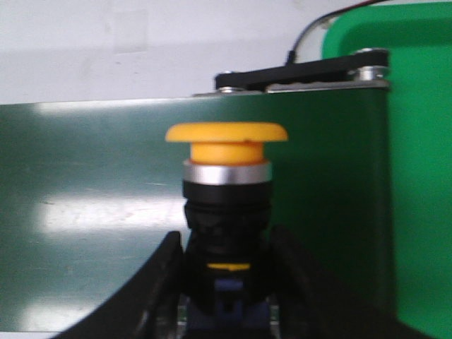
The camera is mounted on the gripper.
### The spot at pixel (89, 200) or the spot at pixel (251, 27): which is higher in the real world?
the spot at pixel (89, 200)

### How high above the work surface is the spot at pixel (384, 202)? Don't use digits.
six centimetres

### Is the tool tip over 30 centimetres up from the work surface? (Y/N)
N

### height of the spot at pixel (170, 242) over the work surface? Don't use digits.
eighteen centimetres

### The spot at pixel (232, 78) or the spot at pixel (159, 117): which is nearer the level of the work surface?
the spot at pixel (232, 78)

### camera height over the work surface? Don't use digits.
twenty-eight centimetres

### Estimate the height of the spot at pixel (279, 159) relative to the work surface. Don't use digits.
six centimetres

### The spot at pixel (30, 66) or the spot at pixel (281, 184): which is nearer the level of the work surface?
the spot at pixel (30, 66)

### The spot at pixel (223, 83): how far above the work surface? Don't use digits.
four centimetres

